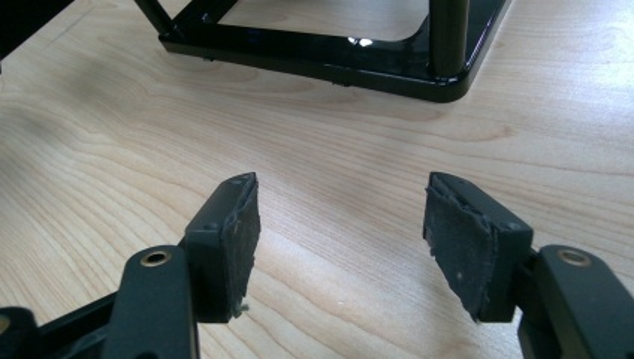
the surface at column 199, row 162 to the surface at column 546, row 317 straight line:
19.2 cm
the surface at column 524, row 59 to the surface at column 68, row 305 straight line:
28.4 cm
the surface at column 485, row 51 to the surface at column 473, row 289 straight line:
15.1 cm
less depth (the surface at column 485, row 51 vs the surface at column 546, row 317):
the surface at column 546, row 317
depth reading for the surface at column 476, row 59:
16.9 cm
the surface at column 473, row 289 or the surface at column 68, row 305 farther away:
the surface at column 68, row 305
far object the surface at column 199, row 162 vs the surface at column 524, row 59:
the surface at column 199, row 162
